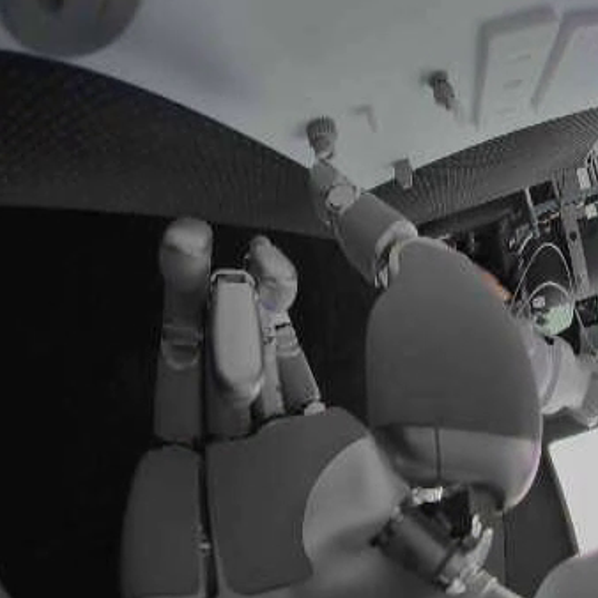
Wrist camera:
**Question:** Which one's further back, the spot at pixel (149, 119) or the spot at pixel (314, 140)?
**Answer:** the spot at pixel (314, 140)

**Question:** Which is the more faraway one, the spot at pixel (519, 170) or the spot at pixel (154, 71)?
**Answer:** the spot at pixel (519, 170)

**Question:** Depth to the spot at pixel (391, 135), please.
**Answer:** 7.2 inches

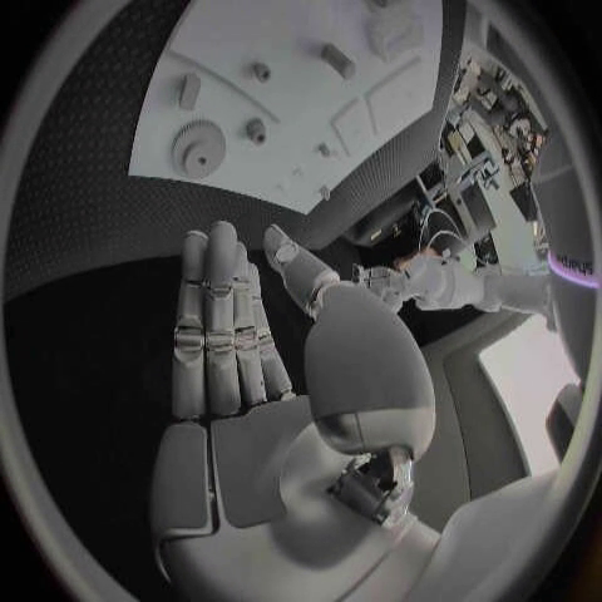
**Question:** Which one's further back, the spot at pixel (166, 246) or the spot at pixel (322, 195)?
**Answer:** the spot at pixel (322, 195)

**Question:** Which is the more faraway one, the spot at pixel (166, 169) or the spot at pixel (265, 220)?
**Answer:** the spot at pixel (265, 220)

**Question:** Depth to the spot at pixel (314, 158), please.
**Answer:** 10.3 inches

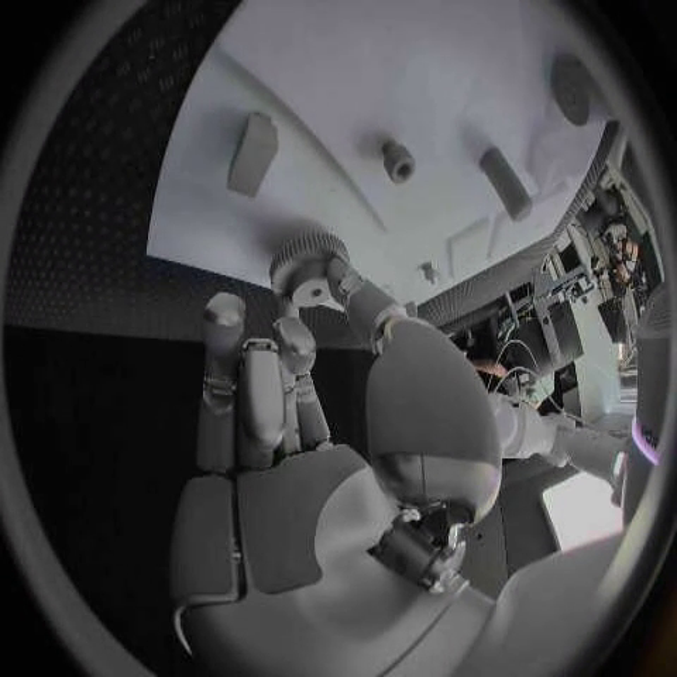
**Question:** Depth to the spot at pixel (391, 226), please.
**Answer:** 5.0 inches

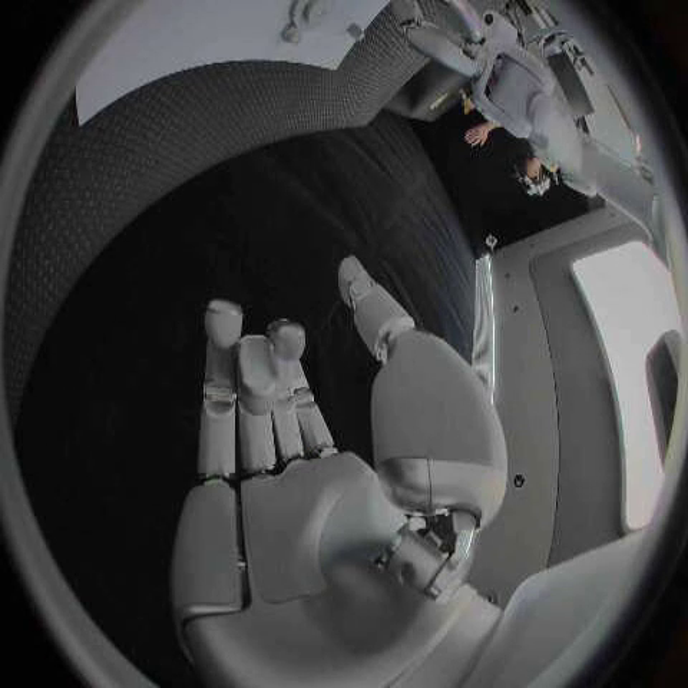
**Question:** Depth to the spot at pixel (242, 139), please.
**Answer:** 9.4 inches

